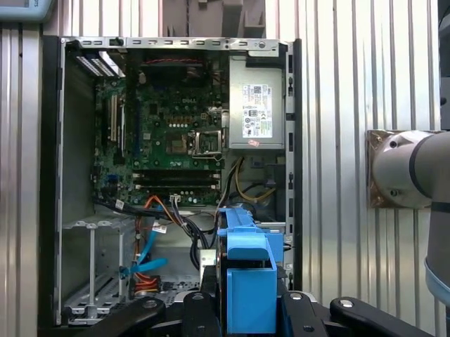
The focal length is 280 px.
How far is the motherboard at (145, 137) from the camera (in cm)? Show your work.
Physical span ≈ 24.5 cm
Edges: (95, 135), (222, 142)
Span in the image = √((222 − 95)² + (142 − 135)²) = 127 px
Distance from the camera = focal length × physical span / span in the image = 280 × 24.5 / 127 = 54.0 cm
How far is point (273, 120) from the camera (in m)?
0.401
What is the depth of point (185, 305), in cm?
10.6
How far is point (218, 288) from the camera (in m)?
0.128
